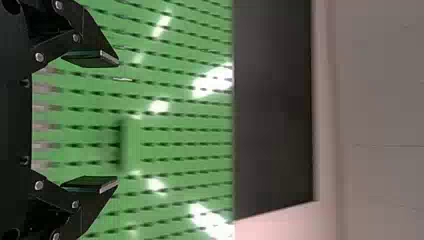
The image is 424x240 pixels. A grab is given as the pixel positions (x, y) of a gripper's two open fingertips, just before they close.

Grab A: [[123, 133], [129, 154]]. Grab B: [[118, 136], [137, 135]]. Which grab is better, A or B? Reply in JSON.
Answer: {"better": "B", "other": "too_narrow"}

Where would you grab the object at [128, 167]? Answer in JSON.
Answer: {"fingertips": [[117, 145], [135, 144]]}

